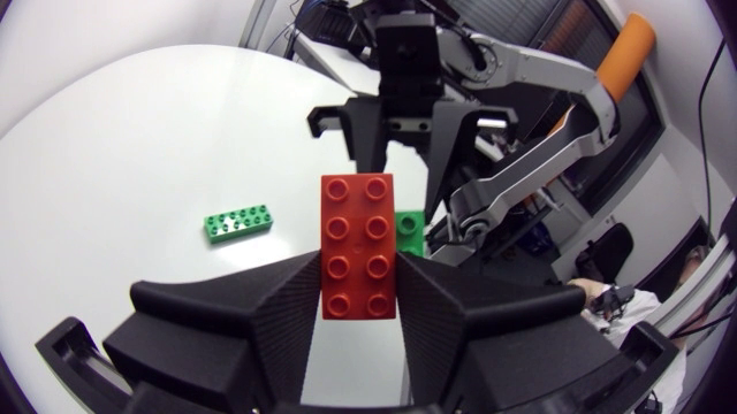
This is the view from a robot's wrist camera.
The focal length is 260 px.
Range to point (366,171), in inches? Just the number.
5.8

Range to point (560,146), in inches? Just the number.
13.0

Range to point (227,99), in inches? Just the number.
20.4

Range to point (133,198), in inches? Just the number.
10.6

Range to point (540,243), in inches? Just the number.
85.0

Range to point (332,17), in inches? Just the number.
42.1

